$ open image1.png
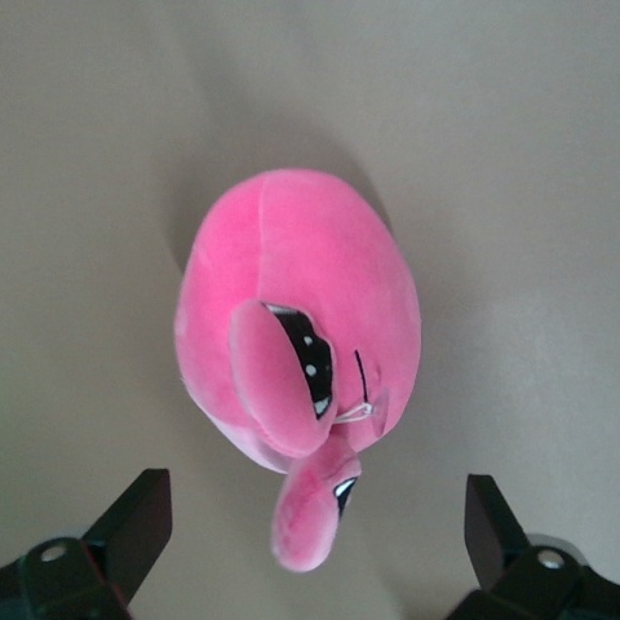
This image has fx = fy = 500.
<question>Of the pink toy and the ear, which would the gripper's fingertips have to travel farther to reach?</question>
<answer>the pink toy</answer>
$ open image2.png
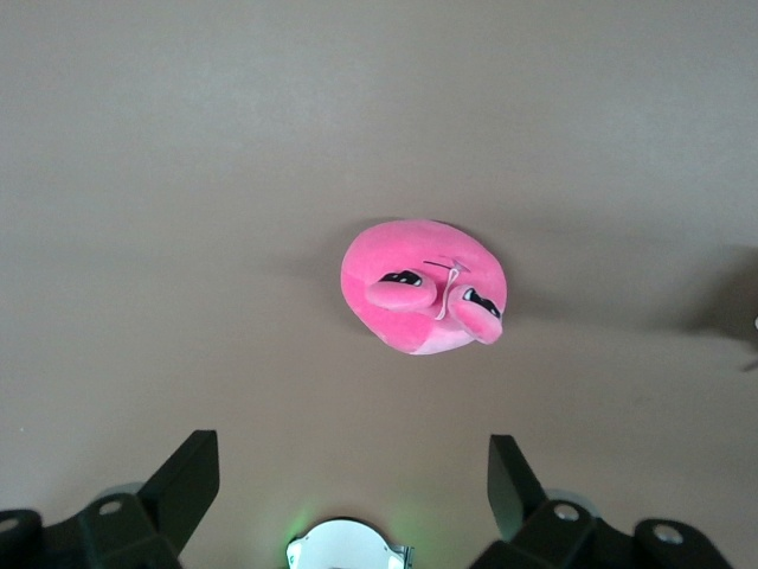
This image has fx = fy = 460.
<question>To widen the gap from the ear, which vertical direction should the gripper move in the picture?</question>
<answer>down</answer>
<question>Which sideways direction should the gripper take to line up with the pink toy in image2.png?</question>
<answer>right</answer>
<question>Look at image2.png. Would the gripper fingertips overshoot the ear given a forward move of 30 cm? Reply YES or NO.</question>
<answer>YES</answer>
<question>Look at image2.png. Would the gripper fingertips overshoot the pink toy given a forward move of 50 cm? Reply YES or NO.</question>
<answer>YES</answer>
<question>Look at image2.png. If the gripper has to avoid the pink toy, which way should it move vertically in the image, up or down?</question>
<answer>down</answer>
